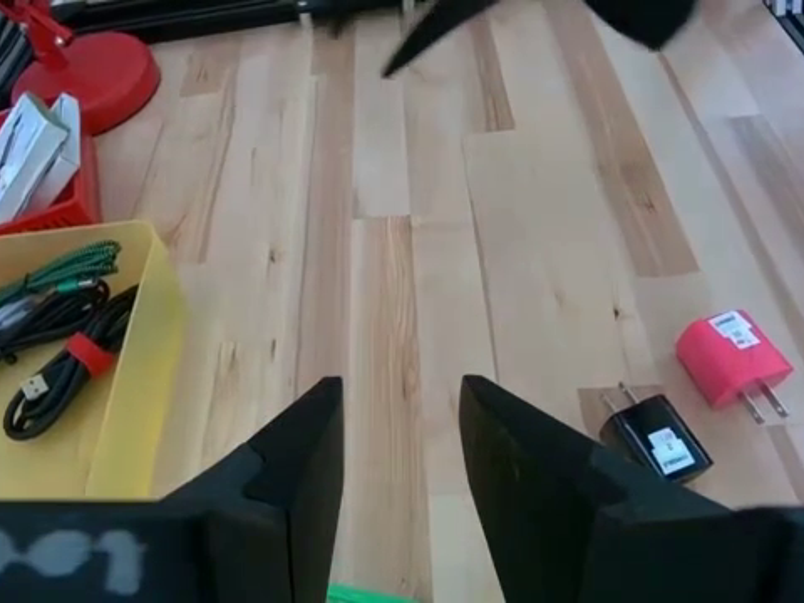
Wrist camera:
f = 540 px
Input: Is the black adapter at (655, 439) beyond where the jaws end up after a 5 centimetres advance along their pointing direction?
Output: yes
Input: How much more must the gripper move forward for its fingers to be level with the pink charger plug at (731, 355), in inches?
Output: 6.0 inches
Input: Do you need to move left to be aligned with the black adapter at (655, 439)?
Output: no
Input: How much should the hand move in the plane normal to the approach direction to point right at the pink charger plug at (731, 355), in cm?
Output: right 17.9 centimetres / down 6.1 centimetres
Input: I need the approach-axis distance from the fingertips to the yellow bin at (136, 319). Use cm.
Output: 19.0 centimetres
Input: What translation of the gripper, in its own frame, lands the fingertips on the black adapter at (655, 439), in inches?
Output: right 5.2 inches / down 3.6 inches / forward 4.9 inches
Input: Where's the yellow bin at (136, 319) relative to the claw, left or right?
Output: left
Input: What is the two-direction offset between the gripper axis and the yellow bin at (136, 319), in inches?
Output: left 5.4 inches / down 2.2 inches
